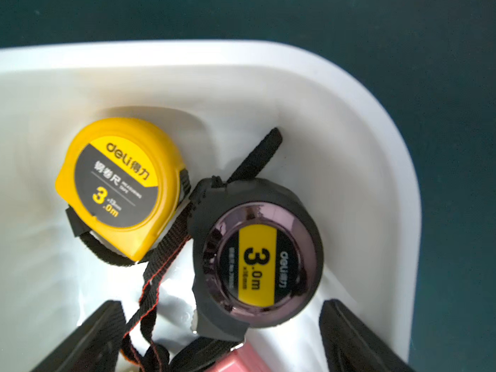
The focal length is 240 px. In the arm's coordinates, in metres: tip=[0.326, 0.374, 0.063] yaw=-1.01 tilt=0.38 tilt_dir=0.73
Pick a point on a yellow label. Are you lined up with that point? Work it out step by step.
Yellow label: at (255, 235)
Spot straight below the gripper: (217, 309)
Error right in the picture: about 0.015 m
Error up in the picture: about 0.030 m
Picture right, in the arm's axes = (cos(yaw), sin(yaw)) = (cos(-1.01), sin(-1.01)) = (0.532, -0.847)
Picture up, in the arm's axes = (-sin(yaw), cos(yaw)) = (0.847, 0.532)
Move = error right * picture right + error up * picture up = 0.015 * (0.532, -0.847) + 0.030 * (0.847, 0.532) = (0.033, 0.003) m
Target = tip + move = (0.326, 0.374) + (0.033, 0.003) = (0.359, 0.377) m
Length of the move = sqrt(0.033^2 + 0.003^2) = 0.033 m
Lined up (within 0.02 m)? 0.033 >= 0.02, so no
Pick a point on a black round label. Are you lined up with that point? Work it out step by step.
Black round label: at (257, 260)
Spot straight below the gripper: (217, 309)
Error right in the picture: about 0.016 m
Error up in the picture: about 0.020 m
Picture right, in the arm's axes = (cos(yaw), sin(yaw)) = (cos(-1.01), sin(-1.01)) = (0.532, -0.847)
Picture up, in the arm's axes = (-sin(yaw), cos(yaw)) = (0.847, 0.532)
Move = error right * picture right + error up * picture up = 0.016 * (0.532, -0.847) + 0.020 * (0.847, 0.532) = (0.025, -0.003) m
Target = tip + move = (0.326, 0.374) + (0.025, -0.003) = (0.351, 0.371) m
Length of the move = sqrt(0.025^2 + (-0.003)^2) = 0.025 m
Lined up (within 0.02 m)? 0.025 >= 0.02, so no
